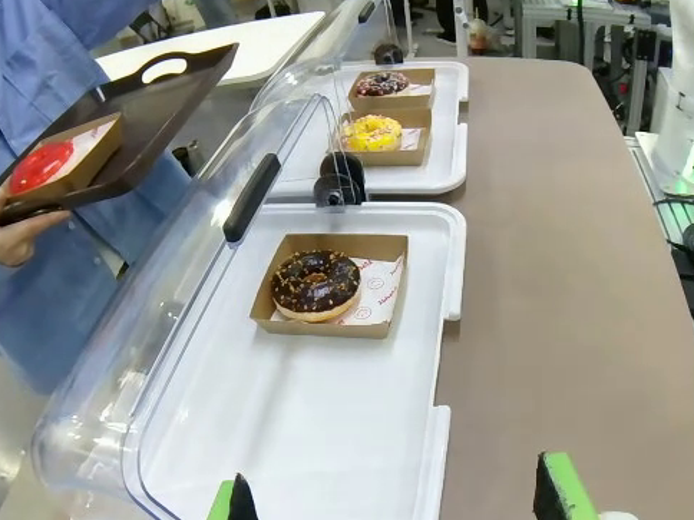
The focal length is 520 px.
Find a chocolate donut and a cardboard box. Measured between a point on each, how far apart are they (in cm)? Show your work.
Chocolate donut: pixel (317, 282), depth: about 52.6 cm
Cardboard box: pixel (374, 247), depth: about 56.5 cm
Difference across the image: about 7.4 cm
Depth difference = 56.5 - 52.6 = 3.9 cm
Total distance = sqrt(difference across the image^2 + depth difference^2) = sqrt(7.4^2 + 3.9^2) = 8.4 cm
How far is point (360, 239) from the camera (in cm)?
56.5
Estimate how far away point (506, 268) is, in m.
0.54
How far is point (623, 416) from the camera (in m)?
0.41
